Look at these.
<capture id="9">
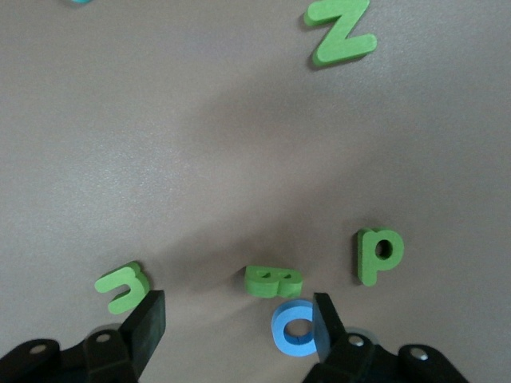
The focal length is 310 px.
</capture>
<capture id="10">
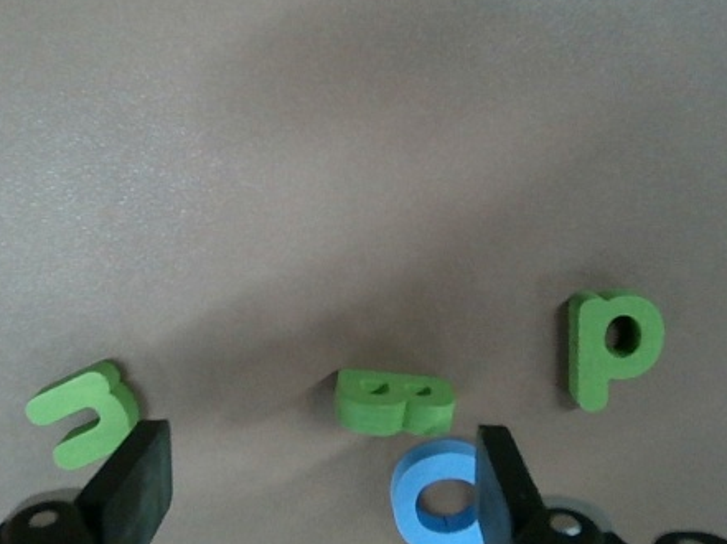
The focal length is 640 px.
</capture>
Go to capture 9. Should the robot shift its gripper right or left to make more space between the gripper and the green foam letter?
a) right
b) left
b)

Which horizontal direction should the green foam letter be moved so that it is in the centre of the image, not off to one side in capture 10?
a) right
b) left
b)

